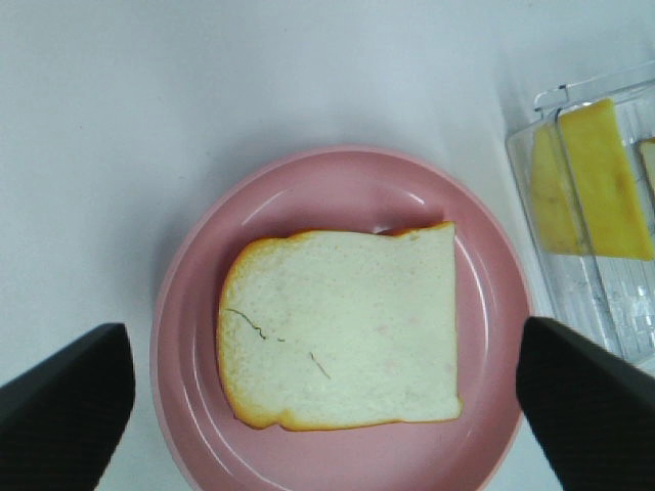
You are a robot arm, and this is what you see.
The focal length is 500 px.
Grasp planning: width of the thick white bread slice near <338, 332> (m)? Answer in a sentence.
The physical width of the thick white bread slice near <338, 332> comes out to 0.132 m.
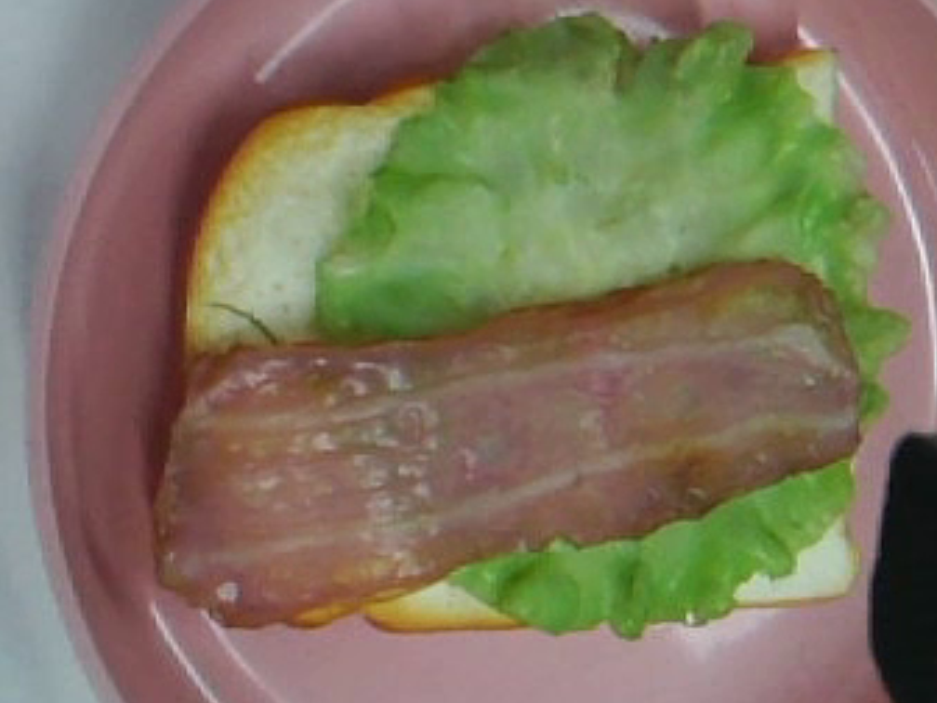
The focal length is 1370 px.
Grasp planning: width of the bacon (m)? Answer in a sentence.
The physical width of the bacon comes out to 0.041 m.
